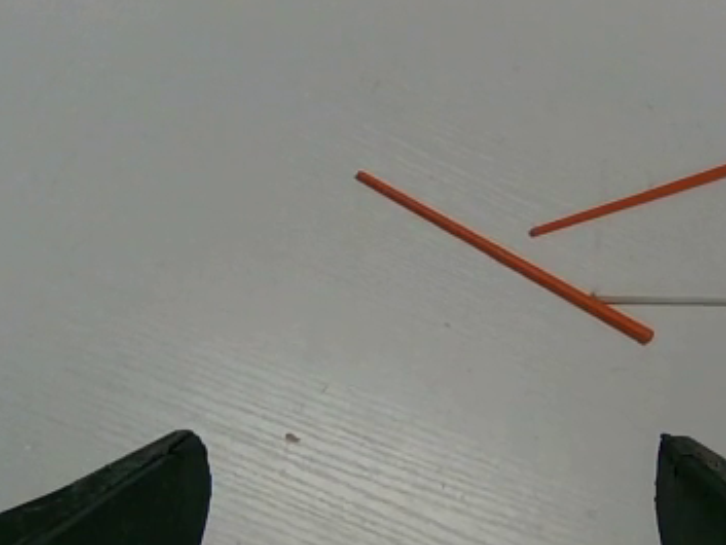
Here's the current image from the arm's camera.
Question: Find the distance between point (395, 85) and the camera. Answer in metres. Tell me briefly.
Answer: Looks like 0.483 meters.

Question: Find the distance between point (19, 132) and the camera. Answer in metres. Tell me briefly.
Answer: Looks like 0.426 meters.

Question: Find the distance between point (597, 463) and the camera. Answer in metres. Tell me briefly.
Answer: Looks like 0.408 meters.

